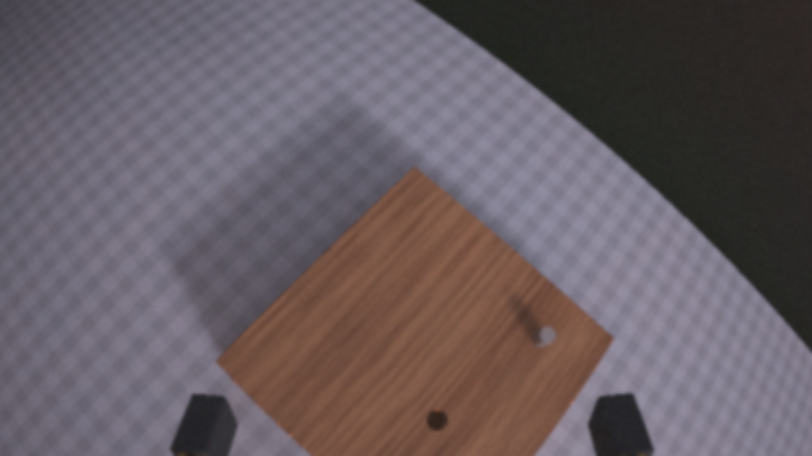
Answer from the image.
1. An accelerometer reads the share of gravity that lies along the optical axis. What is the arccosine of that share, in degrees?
~24 deg
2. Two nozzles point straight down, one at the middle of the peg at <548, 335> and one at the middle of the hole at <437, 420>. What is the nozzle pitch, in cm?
~5.6cm
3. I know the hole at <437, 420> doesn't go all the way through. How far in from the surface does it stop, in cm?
~0.7cm
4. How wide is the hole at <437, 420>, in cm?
~0.9cm
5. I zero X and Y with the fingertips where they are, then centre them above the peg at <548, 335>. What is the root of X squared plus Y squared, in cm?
~7.4cm
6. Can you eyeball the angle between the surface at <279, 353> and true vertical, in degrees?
~90 deg
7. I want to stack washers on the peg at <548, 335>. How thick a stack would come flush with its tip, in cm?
~0.9cm
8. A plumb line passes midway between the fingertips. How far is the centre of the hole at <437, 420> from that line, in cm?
~2.2cm
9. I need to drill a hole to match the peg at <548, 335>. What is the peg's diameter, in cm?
~0.7cm
